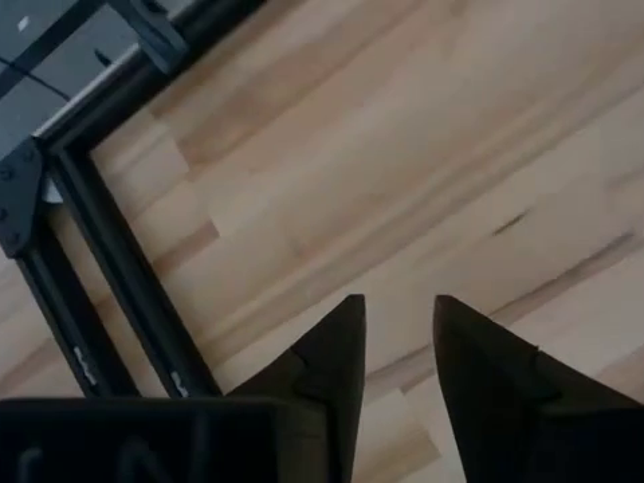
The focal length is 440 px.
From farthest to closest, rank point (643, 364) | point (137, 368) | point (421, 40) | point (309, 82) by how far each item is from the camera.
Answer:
point (137, 368)
point (309, 82)
point (421, 40)
point (643, 364)

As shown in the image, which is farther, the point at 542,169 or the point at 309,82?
the point at 309,82

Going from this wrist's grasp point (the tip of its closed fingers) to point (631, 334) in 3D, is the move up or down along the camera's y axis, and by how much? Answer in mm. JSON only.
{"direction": "down", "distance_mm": 29}

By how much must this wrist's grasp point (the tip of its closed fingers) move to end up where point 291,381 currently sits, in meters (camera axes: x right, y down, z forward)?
(-0.026, 0.000, -0.043)

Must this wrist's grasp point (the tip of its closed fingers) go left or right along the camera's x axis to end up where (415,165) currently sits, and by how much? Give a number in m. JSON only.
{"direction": "right", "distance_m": 0.034}

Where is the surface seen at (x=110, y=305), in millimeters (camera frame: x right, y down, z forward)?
(-145, 44, 316)

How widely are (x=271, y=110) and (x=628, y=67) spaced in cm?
20.7

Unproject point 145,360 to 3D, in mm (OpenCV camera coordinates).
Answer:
(-118, 80, 304)

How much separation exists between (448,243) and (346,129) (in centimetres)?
9.3

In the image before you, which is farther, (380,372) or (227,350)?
(227,350)

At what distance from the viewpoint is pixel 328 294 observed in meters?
0.266

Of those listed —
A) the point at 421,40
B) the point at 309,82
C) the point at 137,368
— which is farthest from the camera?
the point at 137,368

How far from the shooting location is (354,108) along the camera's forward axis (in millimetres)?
265

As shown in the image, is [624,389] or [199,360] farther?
[199,360]

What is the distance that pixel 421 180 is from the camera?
0.821 ft

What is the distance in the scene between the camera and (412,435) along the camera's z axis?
0.246 metres

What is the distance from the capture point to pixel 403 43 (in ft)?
0.843

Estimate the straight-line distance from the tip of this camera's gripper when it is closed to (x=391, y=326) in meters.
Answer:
0.149

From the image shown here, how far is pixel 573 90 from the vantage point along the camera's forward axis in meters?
0.226

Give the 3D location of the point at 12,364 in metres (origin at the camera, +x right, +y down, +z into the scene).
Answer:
(-0.225, 0.090, 0.338)

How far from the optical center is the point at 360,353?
0.085 metres

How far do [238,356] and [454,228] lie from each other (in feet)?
0.515

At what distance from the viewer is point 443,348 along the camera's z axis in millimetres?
92

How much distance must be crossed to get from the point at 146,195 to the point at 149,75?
7.8 centimetres

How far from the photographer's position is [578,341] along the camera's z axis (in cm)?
22.0

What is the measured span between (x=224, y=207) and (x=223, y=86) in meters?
0.080

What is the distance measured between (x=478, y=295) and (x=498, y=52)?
0.457 feet
